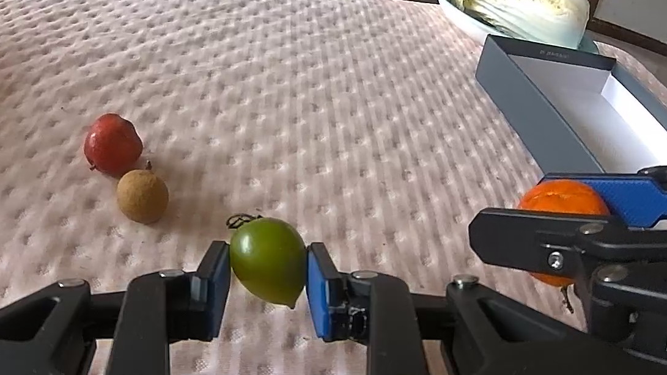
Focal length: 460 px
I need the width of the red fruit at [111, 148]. 1.2 in
